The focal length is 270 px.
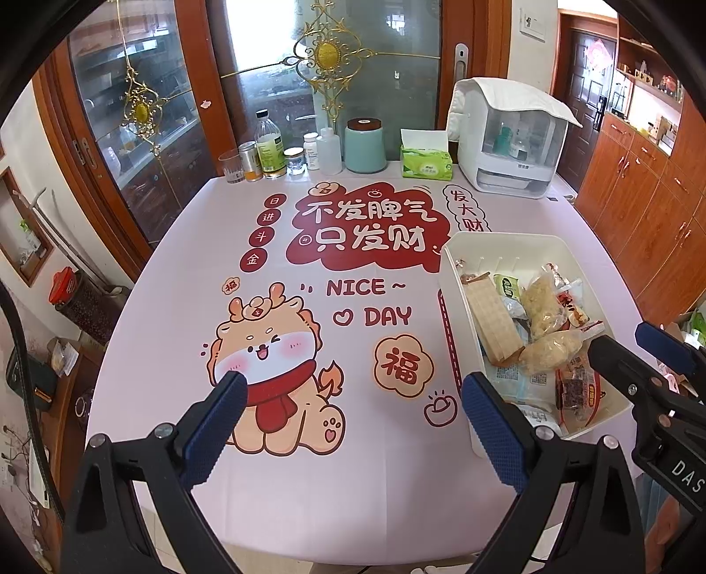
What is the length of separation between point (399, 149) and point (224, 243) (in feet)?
1.82

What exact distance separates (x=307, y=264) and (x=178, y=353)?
0.27 meters

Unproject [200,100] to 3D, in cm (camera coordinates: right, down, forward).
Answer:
(-42.6, -56.2, 52.5)

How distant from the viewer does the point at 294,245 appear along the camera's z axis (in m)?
0.50

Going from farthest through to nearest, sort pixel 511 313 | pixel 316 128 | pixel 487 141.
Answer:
pixel 316 128 > pixel 487 141 > pixel 511 313

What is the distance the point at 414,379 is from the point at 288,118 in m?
0.73

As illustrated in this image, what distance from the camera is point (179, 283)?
18.28 inches

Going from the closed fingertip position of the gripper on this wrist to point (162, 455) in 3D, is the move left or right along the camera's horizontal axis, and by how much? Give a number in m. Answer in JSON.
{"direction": "left", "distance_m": 0.053}

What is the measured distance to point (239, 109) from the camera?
1.933 feet

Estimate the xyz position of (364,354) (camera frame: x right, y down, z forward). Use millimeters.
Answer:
(18, 75, 362)

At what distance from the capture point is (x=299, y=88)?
55.6cm

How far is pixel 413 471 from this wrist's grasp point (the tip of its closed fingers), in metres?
0.23

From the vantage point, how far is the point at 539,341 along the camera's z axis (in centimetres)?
26.6

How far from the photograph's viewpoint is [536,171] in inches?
19.61

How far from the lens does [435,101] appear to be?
1.906 feet

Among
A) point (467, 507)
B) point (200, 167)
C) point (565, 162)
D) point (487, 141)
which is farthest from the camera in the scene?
point (565, 162)

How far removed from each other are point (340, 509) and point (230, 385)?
0.26 metres

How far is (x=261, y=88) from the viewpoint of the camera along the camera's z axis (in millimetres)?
546

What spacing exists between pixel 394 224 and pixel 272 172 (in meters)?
0.39

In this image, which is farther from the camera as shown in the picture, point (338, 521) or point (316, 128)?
point (316, 128)

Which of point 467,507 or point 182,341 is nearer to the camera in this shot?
point 467,507

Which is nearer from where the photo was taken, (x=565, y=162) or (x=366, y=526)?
(x=366, y=526)

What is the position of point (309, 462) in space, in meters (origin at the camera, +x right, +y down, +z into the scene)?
(-0.049, 0.194, 0.278)

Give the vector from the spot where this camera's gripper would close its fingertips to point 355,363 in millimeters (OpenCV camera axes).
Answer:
(6, 50, 224)

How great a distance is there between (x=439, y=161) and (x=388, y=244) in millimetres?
305

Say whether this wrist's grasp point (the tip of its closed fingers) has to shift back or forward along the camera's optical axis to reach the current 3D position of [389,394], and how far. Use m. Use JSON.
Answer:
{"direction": "forward", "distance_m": 0.196}

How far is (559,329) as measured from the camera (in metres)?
0.29
